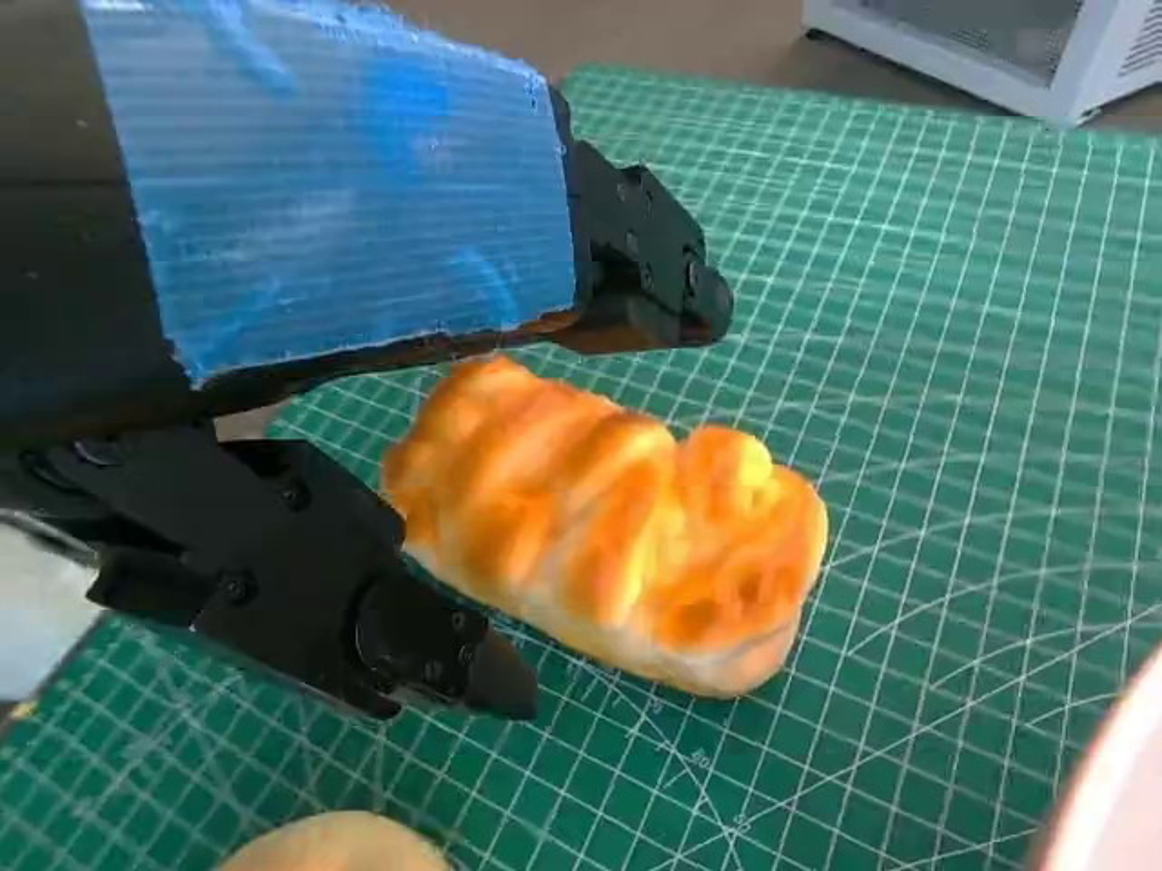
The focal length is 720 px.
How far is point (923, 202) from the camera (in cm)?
25.4
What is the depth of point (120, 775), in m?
0.182
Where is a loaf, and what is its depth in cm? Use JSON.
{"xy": [609, 527], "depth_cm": 15.4}
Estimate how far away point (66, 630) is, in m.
0.208
